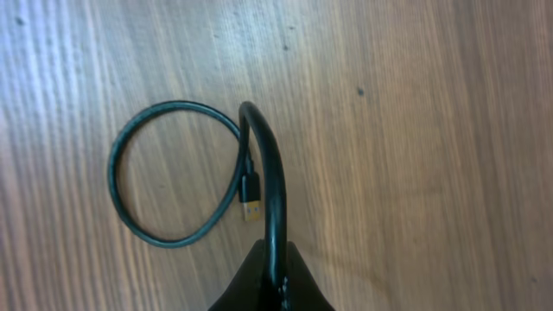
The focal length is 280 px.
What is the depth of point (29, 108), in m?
0.182
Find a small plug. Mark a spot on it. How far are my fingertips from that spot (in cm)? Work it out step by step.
Where the fingertips would meet: pixel (274, 255), depth ≈ 9.5 cm
Small plug: pixel (251, 188), depth ≈ 19.6 cm
Forward = object depth − fingertip depth = 19.6 − 9.5 = 10.1 cm
Right of the fingertips ≈ -1.7 cm
Down from the fingertips ≈ -1.1 cm
Total distance = √(forward² + right² + down²) = √(10.1² + (-1.7)² + (-1.1)²) = 10.3 cm
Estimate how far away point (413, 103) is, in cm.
20.5
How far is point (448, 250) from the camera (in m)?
0.220
